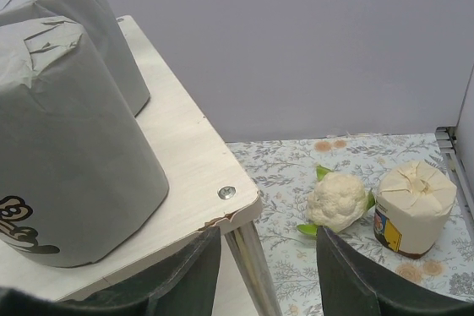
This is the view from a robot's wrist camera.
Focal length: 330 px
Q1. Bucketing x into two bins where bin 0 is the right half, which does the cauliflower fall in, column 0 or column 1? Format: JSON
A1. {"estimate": "column 0"}

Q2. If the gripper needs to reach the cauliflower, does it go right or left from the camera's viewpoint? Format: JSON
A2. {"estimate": "right"}

